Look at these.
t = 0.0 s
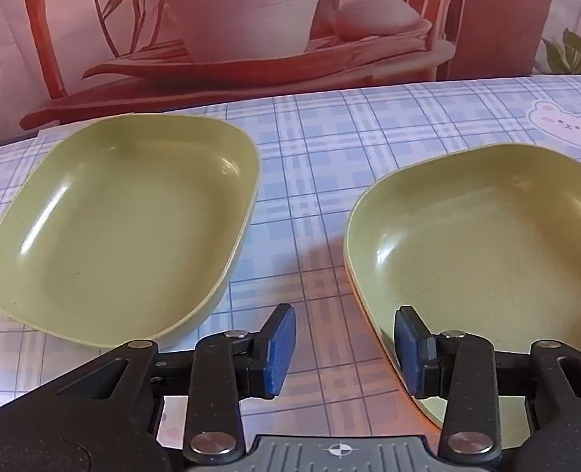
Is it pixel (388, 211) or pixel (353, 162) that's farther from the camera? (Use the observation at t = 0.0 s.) Pixel (353, 162)
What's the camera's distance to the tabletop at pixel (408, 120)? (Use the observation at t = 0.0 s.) 10.7 inches
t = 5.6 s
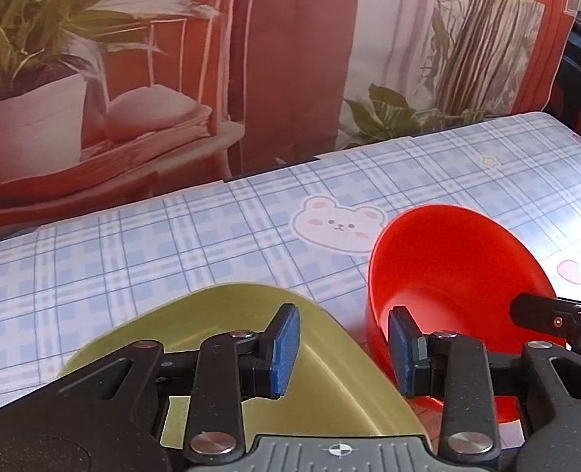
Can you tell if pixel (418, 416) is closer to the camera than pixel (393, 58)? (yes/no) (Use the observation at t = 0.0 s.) Yes
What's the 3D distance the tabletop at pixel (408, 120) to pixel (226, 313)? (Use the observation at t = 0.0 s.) 6.7 inches
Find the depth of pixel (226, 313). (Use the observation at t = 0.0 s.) 7.7 inches
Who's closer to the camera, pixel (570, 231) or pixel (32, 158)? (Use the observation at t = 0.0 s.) Pixel (570, 231)
